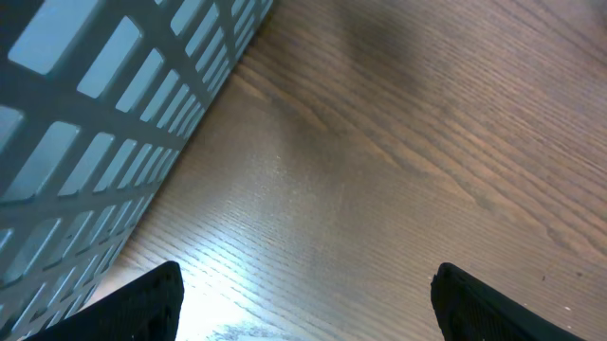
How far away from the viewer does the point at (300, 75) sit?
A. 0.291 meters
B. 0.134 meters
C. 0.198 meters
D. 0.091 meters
A
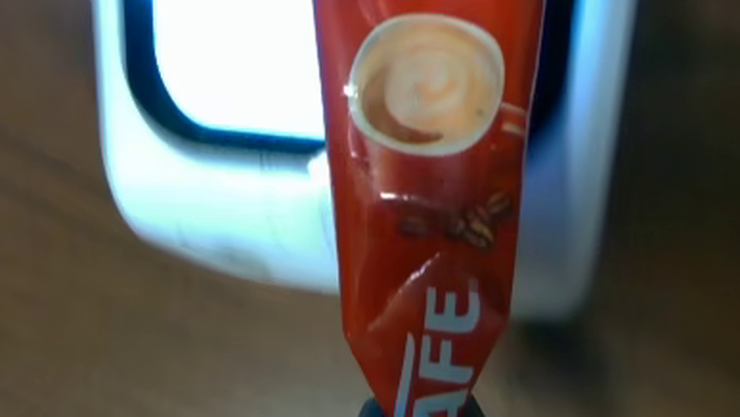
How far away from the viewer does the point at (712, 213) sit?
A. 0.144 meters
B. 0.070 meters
A
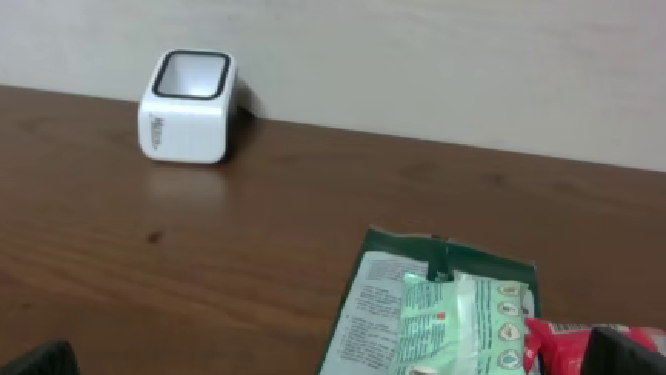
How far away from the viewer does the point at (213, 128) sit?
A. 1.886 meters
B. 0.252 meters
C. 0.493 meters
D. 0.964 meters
C
